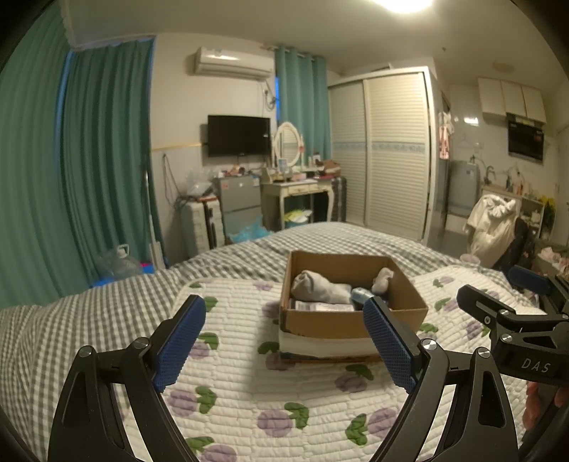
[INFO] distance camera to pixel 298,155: 254.0 centimeters
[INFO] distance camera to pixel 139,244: 181.3 centimeters
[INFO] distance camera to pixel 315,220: 282.3 centimeters
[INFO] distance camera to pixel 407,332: 7.9 centimeters
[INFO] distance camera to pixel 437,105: 162.5 centimeters
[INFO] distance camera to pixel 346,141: 259.3 centimeters
